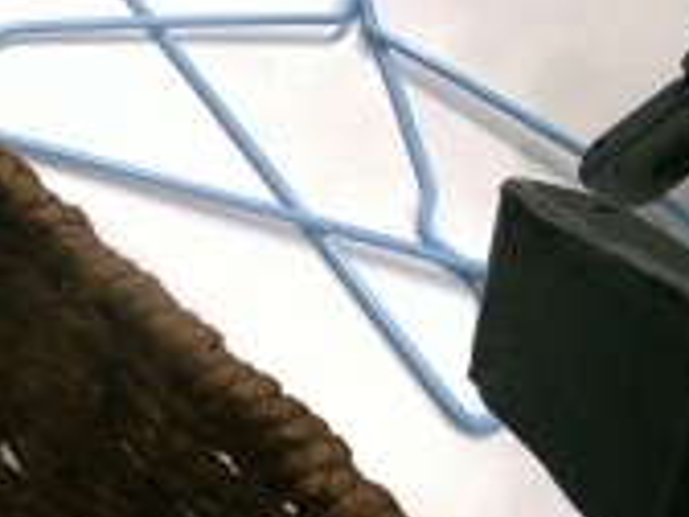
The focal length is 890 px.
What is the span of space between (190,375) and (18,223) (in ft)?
0.118

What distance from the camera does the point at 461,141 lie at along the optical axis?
0.344 m

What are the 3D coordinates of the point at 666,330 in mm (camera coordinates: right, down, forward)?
(29, 7, 89)

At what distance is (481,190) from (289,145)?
7.0cm

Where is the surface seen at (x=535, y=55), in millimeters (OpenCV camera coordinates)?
(73, -80, 386)

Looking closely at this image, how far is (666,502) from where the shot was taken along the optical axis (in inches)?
3.49

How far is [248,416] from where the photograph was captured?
11.8 cm

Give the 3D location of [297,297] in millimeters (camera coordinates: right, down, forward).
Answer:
(-15, 12, 280)

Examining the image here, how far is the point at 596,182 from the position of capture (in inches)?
12.62

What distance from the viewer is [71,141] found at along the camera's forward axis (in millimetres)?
285

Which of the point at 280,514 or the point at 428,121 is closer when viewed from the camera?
the point at 280,514

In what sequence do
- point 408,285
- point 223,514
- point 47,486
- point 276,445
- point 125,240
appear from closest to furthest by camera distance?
point 276,445 → point 223,514 → point 47,486 → point 125,240 → point 408,285

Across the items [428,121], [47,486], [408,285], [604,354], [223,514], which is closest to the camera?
[604,354]

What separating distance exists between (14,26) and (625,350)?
0.270m

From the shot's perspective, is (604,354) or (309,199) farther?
(309,199)

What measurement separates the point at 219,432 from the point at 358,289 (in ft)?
0.540

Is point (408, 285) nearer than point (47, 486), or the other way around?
point (47, 486)

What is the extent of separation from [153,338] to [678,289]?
0.065m

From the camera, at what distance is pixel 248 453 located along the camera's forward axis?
123 mm

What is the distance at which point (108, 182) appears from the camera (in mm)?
281

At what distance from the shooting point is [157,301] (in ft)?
0.404

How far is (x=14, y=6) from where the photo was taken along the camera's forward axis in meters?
0.311

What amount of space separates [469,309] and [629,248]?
0.202m
